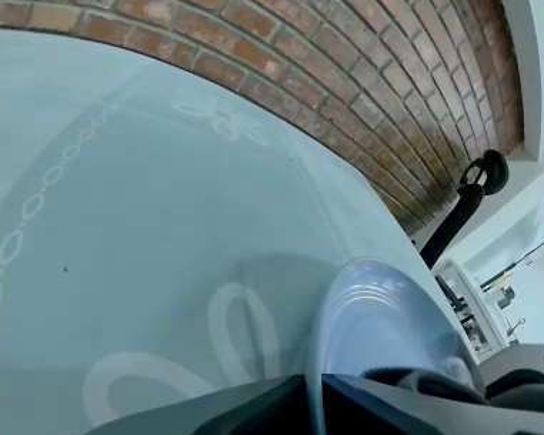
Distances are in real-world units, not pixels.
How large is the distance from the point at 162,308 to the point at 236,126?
0.929 feet

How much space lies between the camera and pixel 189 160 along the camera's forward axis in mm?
193

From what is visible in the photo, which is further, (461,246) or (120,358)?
(461,246)

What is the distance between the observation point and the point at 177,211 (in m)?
0.144

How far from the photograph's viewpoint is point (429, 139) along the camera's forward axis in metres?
0.628

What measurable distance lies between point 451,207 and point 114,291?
1334mm

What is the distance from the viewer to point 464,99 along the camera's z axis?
1.718ft

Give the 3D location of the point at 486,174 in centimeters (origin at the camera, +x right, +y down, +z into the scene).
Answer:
(73.1, -19.9, 55.1)

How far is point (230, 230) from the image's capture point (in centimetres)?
15.7

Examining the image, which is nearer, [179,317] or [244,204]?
[179,317]

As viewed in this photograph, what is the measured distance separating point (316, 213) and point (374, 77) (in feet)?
1.523

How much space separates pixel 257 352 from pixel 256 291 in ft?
0.128

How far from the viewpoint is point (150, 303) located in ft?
0.301

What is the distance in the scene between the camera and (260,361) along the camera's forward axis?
95mm

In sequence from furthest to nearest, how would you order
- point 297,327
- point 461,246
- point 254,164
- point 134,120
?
point 461,246
point 254,164
point 134,120
point 297,327

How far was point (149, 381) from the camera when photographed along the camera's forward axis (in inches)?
2.60

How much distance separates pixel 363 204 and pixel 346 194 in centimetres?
5.3

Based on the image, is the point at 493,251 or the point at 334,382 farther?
the point at 493,251

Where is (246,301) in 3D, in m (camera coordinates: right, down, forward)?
(-0.016, 0.048, 0.119)

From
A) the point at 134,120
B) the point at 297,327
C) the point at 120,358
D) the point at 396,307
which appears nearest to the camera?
the point at 120,358

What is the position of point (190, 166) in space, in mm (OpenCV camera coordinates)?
(-70, -45, 188)

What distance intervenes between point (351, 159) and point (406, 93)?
24.8 cm

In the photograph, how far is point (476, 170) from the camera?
2.037 feet
